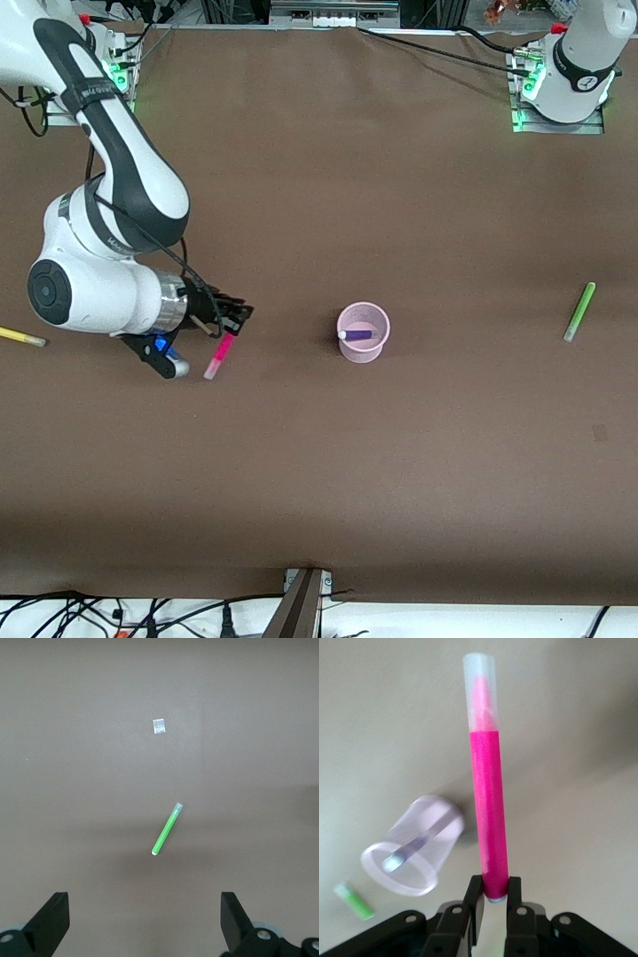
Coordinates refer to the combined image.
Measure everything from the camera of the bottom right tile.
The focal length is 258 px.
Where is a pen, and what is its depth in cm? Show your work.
Location: (486, 817)
Edges: (478, 653), (495, 902)
Apparent size = √((495 − 478)² + (902 − 653)²) = 250 px
Actual size ≈ 13.2 cm
Distance from the camera = focal length × actual size / apparent size = 258 × 13.2 / 250 = 13.6 cm
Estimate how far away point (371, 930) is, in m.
0.10
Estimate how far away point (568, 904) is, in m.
0.43
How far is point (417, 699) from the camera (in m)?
0.27
